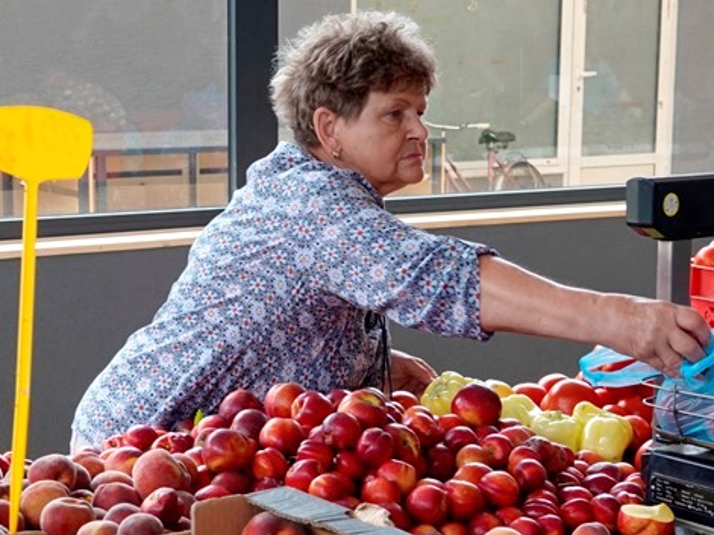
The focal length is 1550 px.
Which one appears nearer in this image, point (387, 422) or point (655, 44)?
point (387, 422)

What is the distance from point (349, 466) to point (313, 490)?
0.23 feet

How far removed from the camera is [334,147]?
2.68 m

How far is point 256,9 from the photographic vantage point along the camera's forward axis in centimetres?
476

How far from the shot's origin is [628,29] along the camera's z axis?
593cm

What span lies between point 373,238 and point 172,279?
2.33 meters

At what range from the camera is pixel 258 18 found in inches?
188

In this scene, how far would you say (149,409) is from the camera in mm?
2599

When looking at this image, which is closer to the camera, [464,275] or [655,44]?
[464,275]

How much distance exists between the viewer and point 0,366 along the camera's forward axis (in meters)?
4.32

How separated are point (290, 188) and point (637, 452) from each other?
0.68 meters

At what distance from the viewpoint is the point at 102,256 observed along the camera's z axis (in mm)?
4453

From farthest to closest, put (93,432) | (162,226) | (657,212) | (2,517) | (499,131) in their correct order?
1. (499,131)
2. (162,226)
3. (93,432)
4. (657,212)
5. (2,517)

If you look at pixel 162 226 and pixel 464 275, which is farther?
pixel 162 226

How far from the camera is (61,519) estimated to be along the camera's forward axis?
1.62 m

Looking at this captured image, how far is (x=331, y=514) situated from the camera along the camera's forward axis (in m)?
1.55

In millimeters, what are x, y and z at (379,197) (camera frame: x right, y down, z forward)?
(39, -118, 2654)

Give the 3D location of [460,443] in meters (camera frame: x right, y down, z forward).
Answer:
(0.14, 0.23, 2.05)

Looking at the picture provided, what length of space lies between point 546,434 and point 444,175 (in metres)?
3.10

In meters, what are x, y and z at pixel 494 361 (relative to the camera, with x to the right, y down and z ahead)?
(0.47, 0.32, 5.23)

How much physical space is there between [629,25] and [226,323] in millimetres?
3726

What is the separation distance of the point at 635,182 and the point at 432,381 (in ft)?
2.98

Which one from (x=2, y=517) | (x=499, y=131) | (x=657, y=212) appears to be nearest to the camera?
(x=2, y=517)
